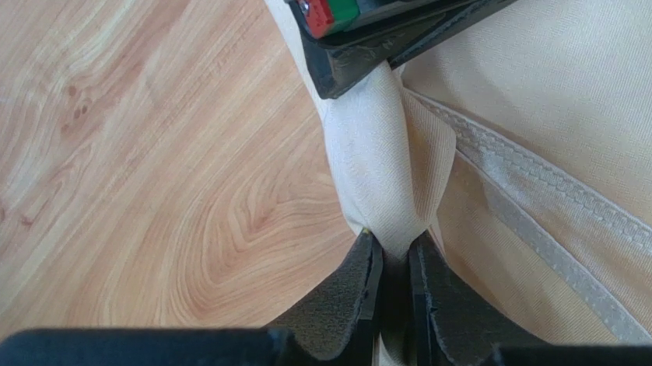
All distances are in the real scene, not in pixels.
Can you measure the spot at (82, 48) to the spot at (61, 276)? 11.4 cm
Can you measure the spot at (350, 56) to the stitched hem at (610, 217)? 9.4 cm
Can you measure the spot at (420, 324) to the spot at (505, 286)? 9.0 cm
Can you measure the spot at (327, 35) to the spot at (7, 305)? 29.2 cm
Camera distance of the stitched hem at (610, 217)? 13.8 cm
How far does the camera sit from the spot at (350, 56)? 9.9 cm
